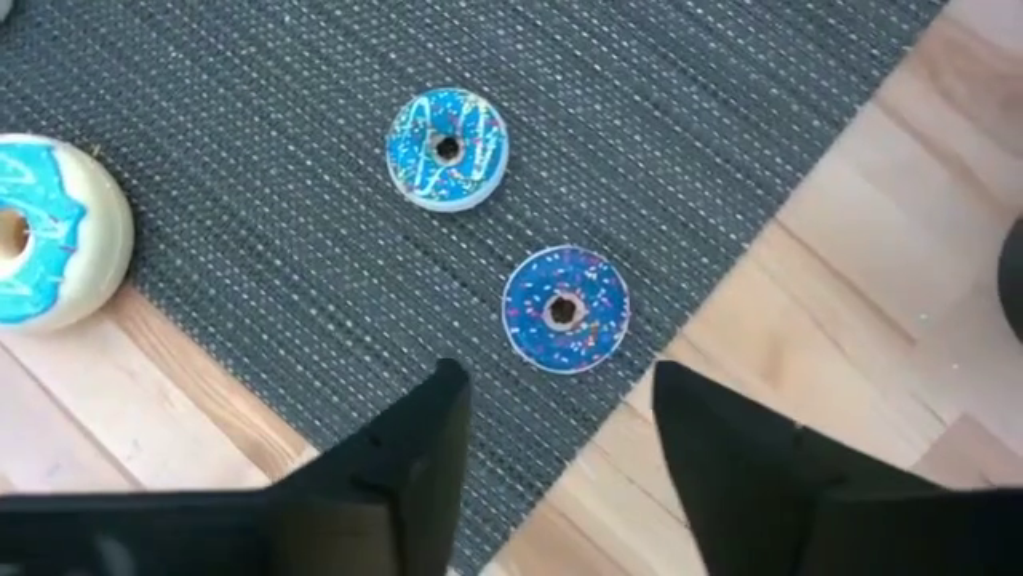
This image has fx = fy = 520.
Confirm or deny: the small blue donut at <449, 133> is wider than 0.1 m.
Nope

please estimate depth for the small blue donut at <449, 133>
0.202 m

